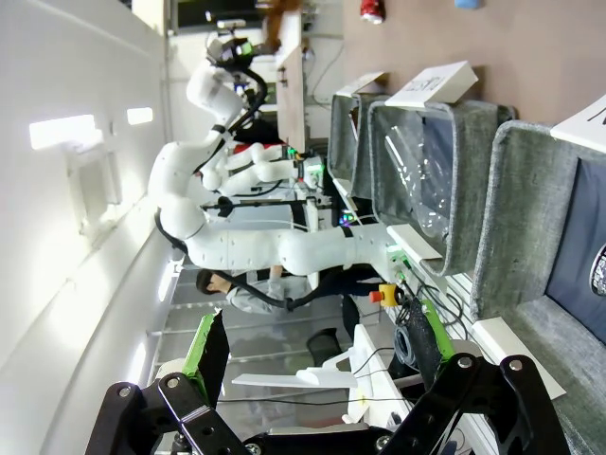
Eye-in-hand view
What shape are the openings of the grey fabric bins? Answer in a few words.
Rectangular with rounded corners
Is the point at (311, 148) or the spot located at (529, 218) the nearer one?
spot located at (529, 218)
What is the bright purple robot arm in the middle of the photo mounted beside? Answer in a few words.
The arm is white, not purple
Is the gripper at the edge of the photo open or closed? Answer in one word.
Open
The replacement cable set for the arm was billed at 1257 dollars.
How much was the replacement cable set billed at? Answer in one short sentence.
It was billed at 1257 dollars.
